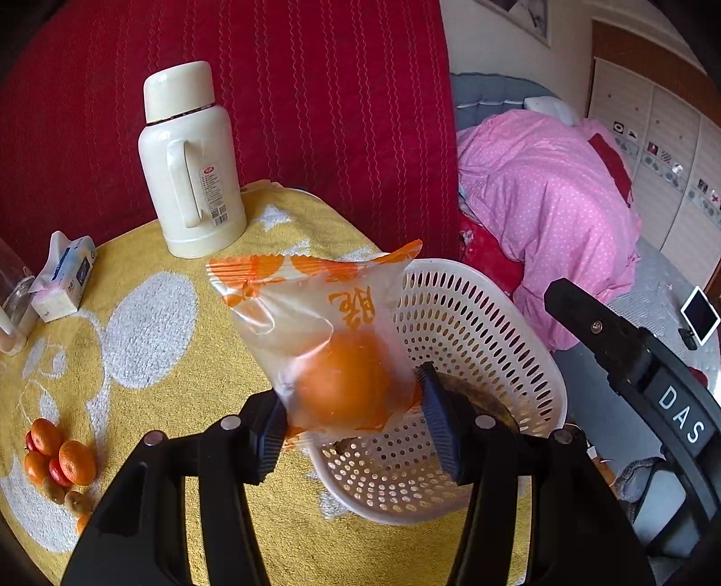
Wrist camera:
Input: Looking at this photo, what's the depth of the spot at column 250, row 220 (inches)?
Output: The spot at column 250, row 220 appears at a camera distance of 14.8 in.
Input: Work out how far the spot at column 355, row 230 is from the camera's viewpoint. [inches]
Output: The distance between the lens and the spot at column 355, row 230 is 15.3 in.
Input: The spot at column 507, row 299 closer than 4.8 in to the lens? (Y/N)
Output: N.
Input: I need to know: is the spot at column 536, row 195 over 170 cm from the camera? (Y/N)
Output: N.
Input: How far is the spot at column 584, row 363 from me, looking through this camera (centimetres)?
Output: From where the picture was taken, the spot at column 584, row 363 is about 70.6 cm away.
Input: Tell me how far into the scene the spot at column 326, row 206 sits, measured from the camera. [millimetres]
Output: The z-distance from the camera to the spot at column 326, row 206 is 432 mm.
